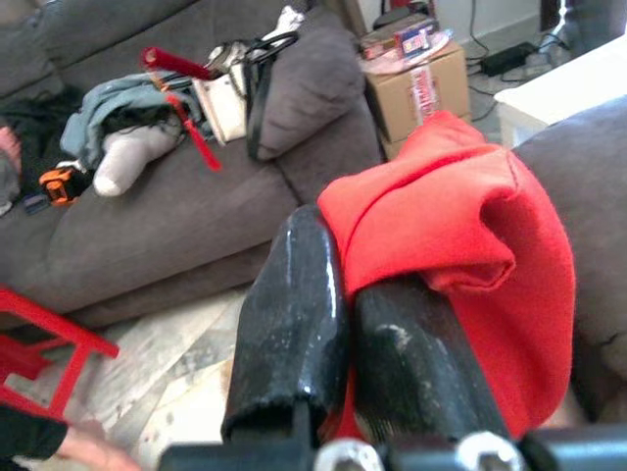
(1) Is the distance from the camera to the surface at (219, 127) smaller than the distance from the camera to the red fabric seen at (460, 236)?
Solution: No.
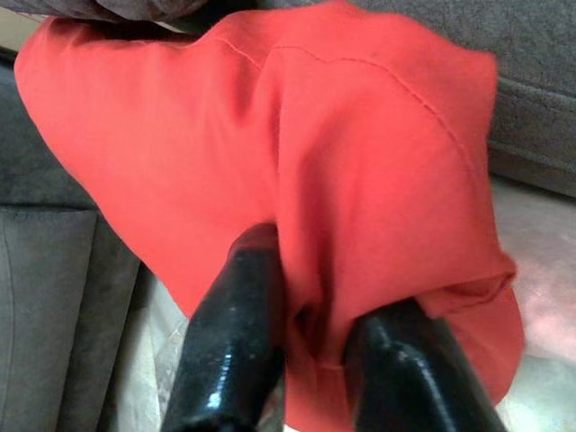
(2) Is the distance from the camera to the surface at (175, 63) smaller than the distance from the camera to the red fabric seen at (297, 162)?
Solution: No.
